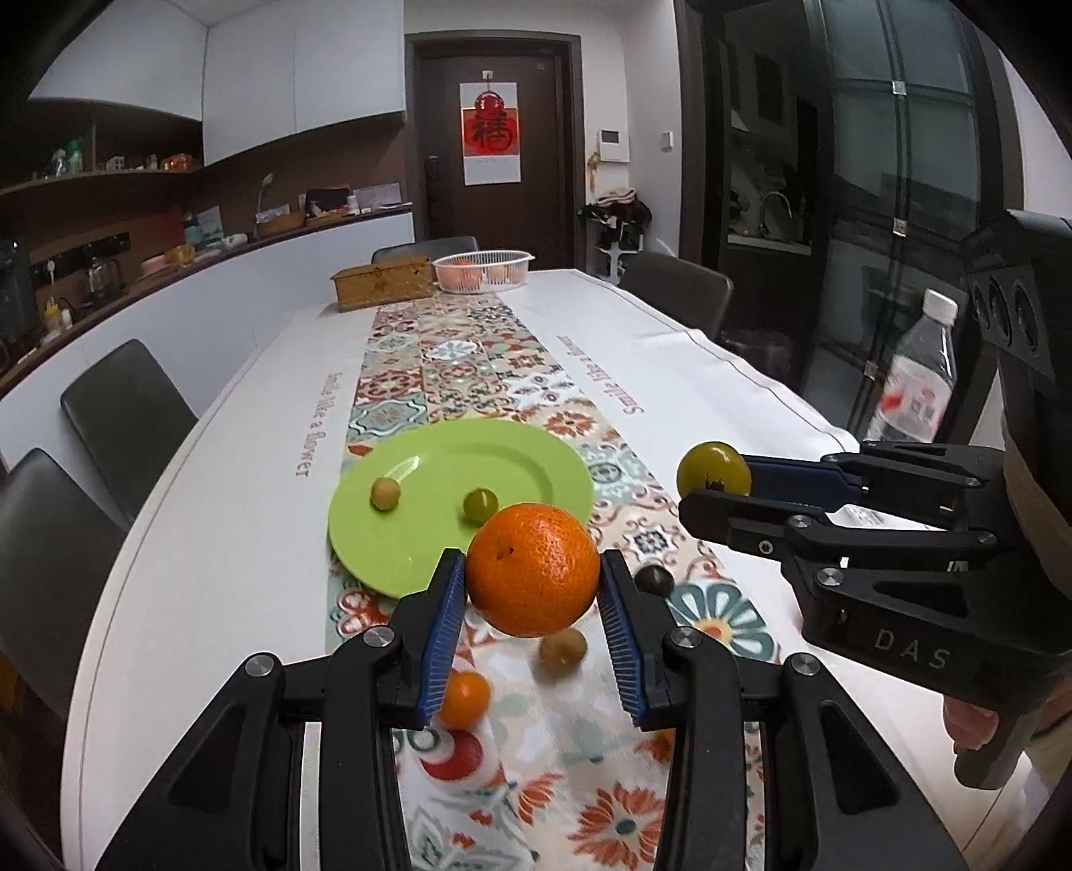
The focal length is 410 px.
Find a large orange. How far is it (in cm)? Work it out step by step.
Location: (530, 561)
Edge pixels: (465, 570), (599, 570)
Size in the image = 599 - 465 = 134 px
Physical size ≈ 3.8 cm
Depth = focal length * physical size / size in the image = 410 * 3.8 / 134 = 11.6 cm
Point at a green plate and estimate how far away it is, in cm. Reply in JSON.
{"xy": [392, 551], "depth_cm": 29.5}
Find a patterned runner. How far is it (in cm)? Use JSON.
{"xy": [556, 781], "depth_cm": 16.7}
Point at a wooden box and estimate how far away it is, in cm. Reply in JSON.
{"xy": [400, 279], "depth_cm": 93.2}
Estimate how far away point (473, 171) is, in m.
1.939
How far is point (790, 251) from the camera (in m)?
1.875
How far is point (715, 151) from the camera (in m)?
1.419
